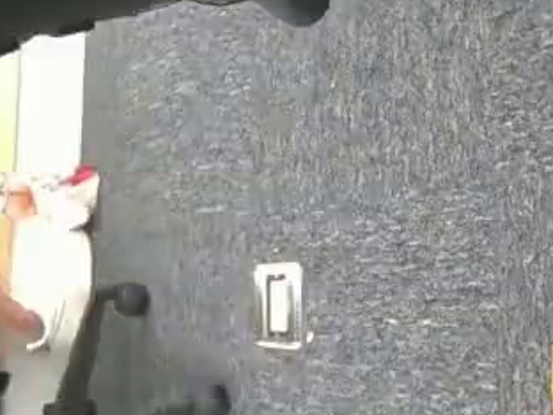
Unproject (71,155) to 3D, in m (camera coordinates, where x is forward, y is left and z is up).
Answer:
(1.781, 0.431, 0.112)

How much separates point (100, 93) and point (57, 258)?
0.37 metres

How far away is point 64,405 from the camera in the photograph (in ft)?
4.58

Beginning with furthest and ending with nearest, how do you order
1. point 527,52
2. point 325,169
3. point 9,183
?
1. point 9,183
2. point 325,169
3. point 527,52

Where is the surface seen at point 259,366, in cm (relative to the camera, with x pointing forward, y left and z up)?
(111.5, 2.0, -22.9)

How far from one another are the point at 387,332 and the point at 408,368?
5.0 centimetres

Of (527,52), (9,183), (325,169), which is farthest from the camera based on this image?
(9,183)

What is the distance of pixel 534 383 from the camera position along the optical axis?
676 mm

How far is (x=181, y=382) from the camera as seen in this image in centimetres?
132.7

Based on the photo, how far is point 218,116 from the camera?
1227mm

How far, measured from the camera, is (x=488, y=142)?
0.73 metres

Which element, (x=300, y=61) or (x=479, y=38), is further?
(x=300, y=61)

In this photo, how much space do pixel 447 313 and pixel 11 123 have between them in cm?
132.8

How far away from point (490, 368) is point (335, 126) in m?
0.37

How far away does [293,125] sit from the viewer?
1038 mm

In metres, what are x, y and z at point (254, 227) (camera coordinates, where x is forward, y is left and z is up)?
(1.130, 0.027, -0.030)

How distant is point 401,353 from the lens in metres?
0.84

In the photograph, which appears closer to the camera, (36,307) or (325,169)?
(325,169)

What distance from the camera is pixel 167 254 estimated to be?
1372 millimetres

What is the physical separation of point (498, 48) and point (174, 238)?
0.77 metres

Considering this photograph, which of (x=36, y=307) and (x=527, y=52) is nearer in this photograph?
(x=527, y=52)

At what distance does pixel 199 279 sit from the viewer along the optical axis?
50.32 inches

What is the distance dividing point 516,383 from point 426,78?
33.4 centimetres
